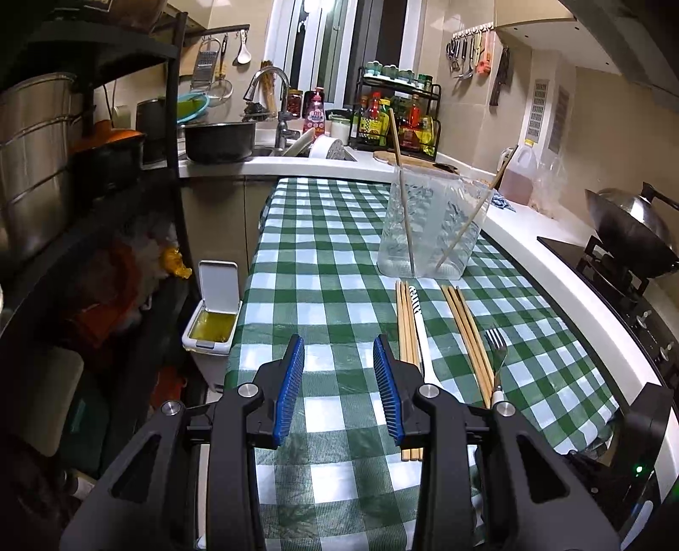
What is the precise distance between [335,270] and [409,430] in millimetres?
305

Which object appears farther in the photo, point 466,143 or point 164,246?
point 466,143

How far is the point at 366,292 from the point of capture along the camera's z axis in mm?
330

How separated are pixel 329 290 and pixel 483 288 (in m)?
0.246

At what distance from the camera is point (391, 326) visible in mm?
285

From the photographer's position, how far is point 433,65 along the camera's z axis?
0.963 meters

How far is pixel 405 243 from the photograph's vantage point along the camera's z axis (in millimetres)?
345

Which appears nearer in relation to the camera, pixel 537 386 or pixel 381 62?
pixel 537 386

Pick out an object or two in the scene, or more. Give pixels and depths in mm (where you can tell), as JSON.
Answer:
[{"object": "container", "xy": [433, 225], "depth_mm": 329}, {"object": "chopsticks", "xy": [407, 331], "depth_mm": 277}, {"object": "wok", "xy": [636, 220]}, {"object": "small open bin", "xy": [214, 313], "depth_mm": 894}]

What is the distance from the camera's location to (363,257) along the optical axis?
40.0 cm

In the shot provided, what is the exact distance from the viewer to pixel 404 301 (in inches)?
12.59

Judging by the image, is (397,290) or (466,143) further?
(466,143)

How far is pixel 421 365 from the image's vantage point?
243 mm

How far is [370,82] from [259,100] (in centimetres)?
55.2

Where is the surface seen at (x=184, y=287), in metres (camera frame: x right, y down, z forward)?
(-0.518, 0.039, 0.759)

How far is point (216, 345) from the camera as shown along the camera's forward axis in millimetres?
740

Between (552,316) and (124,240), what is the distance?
3.402 feet

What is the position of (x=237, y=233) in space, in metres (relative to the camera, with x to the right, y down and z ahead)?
(-0.337, -0.138, 0.801)
